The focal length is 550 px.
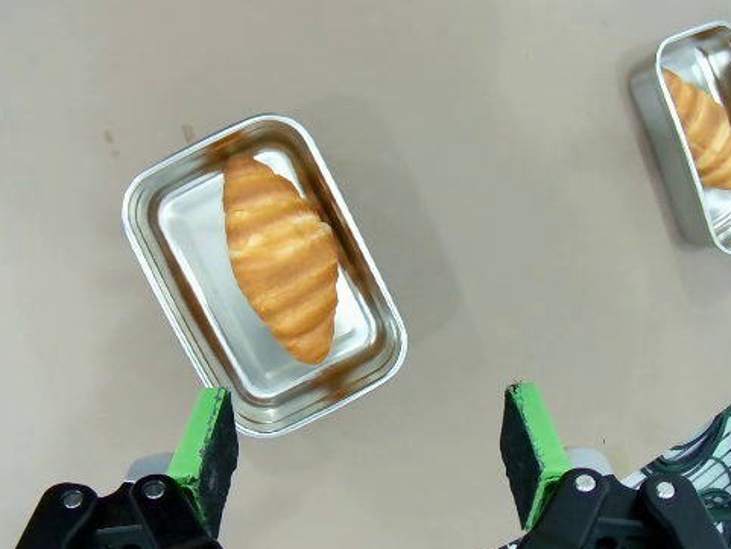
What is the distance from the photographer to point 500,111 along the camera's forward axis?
396mm

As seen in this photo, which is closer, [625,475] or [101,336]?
[101,336]

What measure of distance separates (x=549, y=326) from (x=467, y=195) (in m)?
0.122

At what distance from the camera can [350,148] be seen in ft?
1.248

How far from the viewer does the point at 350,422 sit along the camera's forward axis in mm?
397

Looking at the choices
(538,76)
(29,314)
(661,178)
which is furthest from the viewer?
(661,178)

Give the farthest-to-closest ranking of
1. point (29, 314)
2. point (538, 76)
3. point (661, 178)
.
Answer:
point (661, 178), point (538, 76), point (29, 314)

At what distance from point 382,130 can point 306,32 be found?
0.296ft

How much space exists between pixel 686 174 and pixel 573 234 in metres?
0.108

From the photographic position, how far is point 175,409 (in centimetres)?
37.7

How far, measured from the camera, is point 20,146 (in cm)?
34.3

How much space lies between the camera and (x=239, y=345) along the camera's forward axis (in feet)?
1.247

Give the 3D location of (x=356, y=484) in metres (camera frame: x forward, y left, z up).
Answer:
(0.403, 0.006, -0.161)

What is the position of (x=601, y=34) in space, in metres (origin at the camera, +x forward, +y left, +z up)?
(0.405, -0.200, 0.199)

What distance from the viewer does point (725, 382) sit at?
18.00 inches

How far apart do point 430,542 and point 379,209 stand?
0.895ft

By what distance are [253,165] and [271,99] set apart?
0.054m

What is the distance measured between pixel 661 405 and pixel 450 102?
32.6 centimetres

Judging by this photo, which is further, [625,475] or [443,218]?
[625,475]

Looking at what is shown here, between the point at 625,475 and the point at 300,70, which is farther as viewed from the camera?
the point at 625,475

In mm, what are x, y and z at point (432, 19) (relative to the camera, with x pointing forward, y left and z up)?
(382, -51, 191)

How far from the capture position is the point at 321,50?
0.371 meters

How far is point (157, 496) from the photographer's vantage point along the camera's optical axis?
0.094 meters
